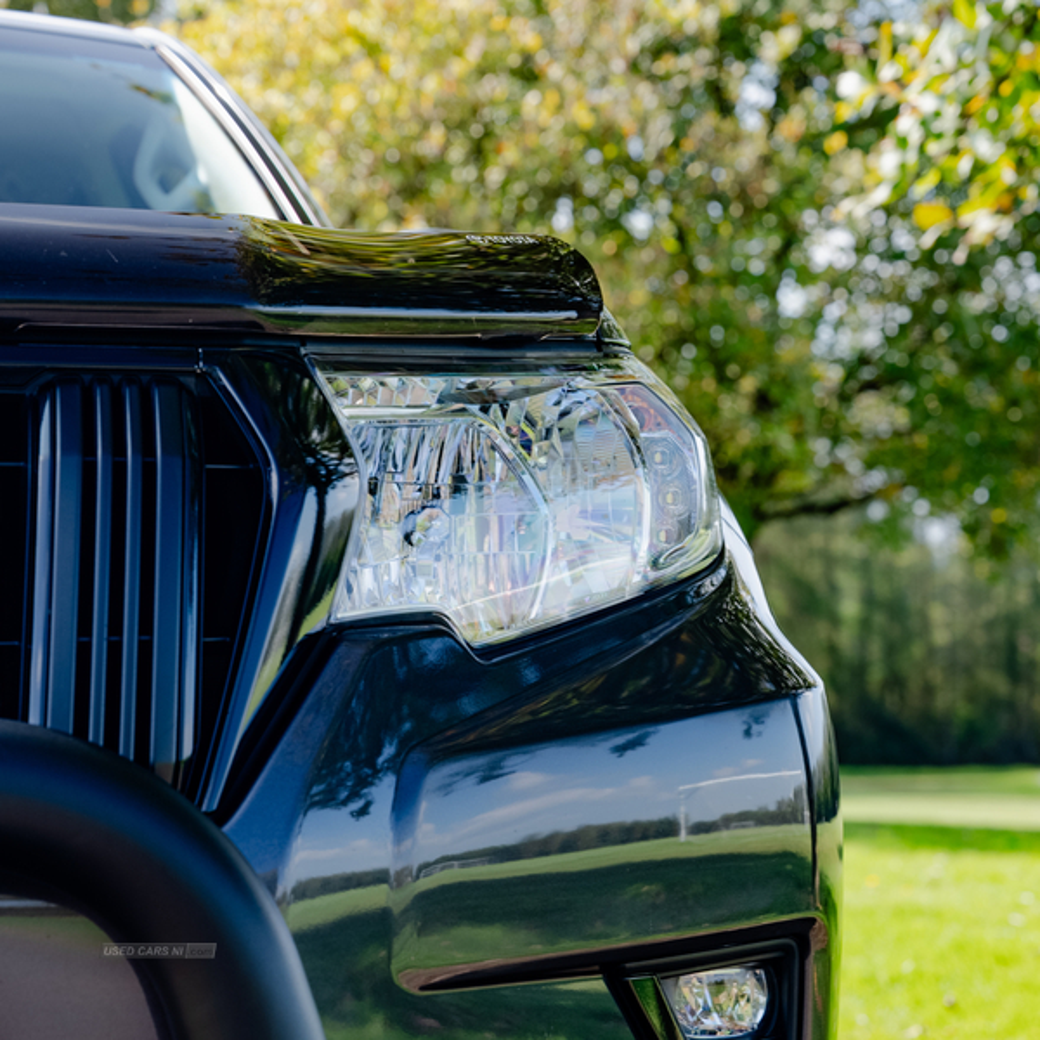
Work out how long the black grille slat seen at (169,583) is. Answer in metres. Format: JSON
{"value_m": 0.33}
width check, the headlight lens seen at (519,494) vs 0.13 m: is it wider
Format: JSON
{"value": true}
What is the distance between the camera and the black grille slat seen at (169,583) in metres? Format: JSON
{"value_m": 1.44}
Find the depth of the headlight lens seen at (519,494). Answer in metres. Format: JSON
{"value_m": 1.55}
